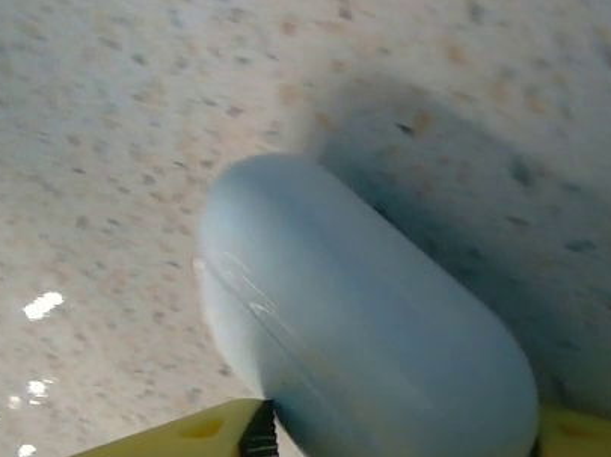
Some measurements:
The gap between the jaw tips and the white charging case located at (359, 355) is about 25 millimeters.
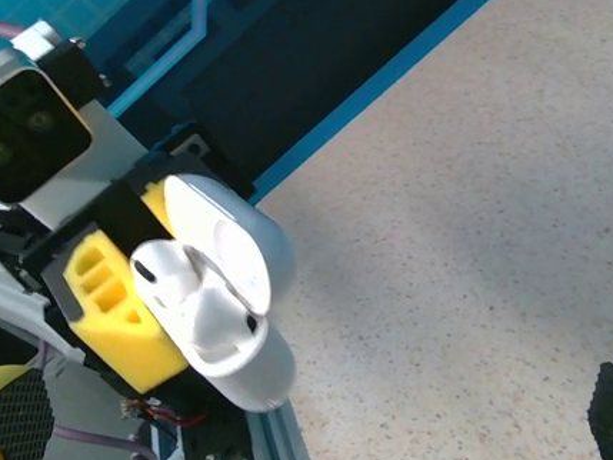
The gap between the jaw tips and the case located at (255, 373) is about 47 millimeters.
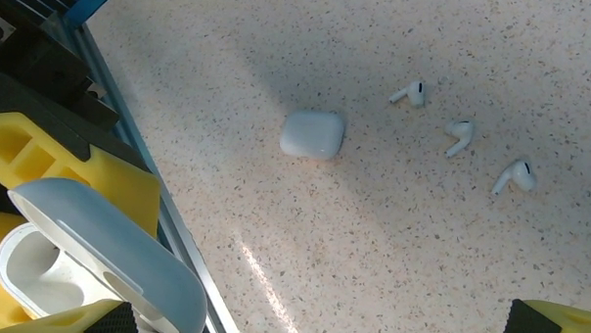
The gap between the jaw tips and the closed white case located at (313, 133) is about 266 millimeters.
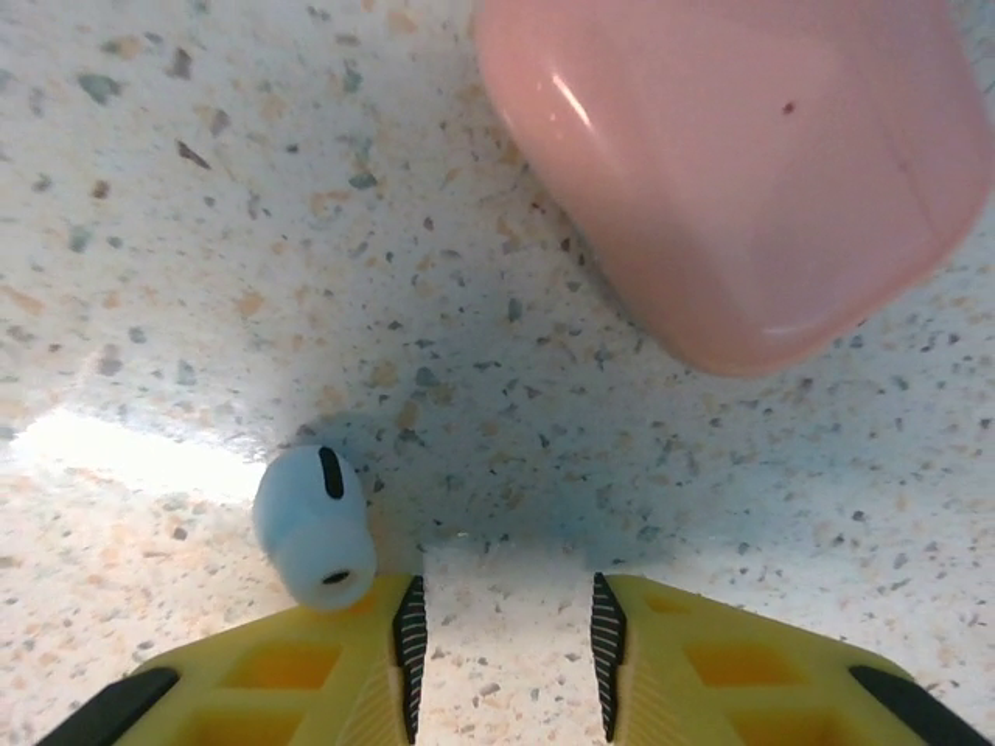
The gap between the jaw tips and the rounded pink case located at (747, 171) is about 68 millimeters.
